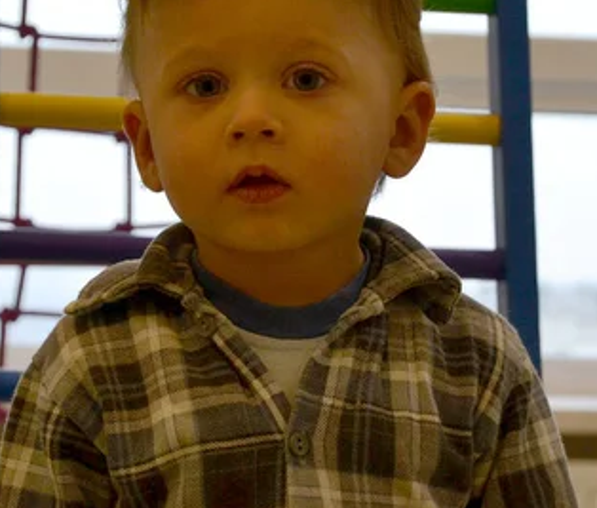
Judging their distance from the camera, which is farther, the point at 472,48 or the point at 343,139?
the point at 472,48

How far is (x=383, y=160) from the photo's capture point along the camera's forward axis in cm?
103

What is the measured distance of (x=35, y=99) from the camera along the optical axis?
1479 millimetres

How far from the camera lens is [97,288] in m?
1.03

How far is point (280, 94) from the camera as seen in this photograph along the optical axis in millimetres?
967

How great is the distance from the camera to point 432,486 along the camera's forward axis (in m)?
1.00

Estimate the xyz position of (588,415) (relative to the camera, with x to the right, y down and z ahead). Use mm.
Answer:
(454, 252, 2478)

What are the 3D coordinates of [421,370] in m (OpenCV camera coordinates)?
(0.08, 0.07, 1.02)

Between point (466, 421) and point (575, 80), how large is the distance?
1.76 meters

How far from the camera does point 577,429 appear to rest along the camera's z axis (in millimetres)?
2481

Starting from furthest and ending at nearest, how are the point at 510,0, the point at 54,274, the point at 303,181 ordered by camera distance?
the point at 54,274
the point at 510,0
the point at 303,181

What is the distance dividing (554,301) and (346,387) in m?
1.83

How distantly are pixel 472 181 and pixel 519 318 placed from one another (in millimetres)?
1181

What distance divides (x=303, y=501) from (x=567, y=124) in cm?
186

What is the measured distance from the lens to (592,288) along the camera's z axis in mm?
2778

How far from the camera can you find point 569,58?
2679 millimetres

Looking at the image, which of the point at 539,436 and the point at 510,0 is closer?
the point at 539,436

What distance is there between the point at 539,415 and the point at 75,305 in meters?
0.31

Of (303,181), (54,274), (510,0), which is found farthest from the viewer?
(54,274)

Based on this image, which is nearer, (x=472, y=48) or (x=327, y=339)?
(x=327, y=339)

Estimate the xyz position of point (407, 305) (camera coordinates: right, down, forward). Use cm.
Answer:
(7, 3, 105)

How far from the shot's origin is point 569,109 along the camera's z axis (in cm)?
269

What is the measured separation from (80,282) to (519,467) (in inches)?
64.3
